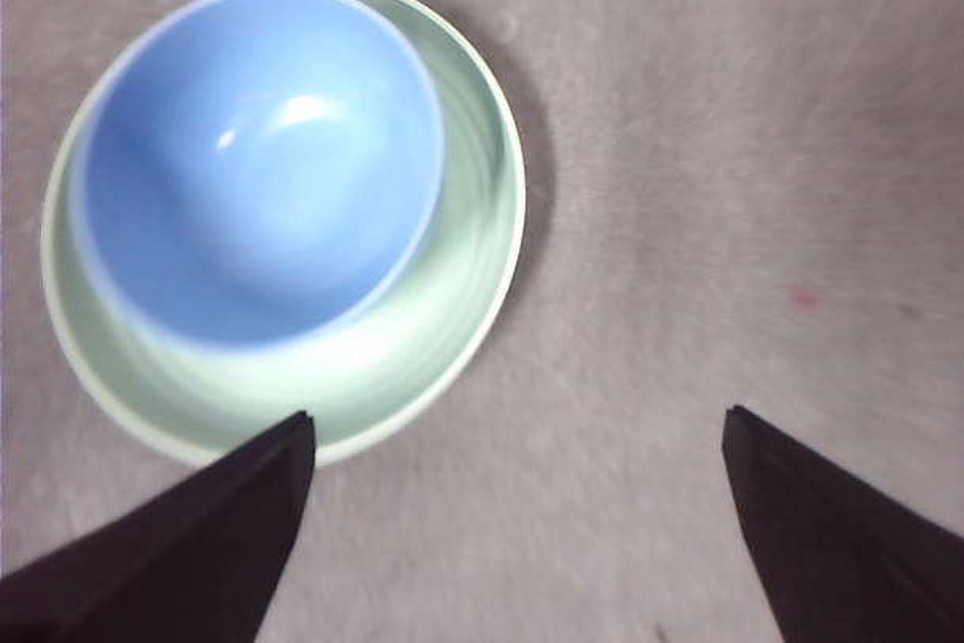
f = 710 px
Prompt: A person stands in front of the camera, facing it. Which of their hands, left or right, is nearer to the bowl at (x=261, y=160)?
Response: right

Prompt: If a grasp were aimed at the exact centre of this view, on which side of the bowl at (x=261, y=160) would the gripper close, right or left?
Response: right

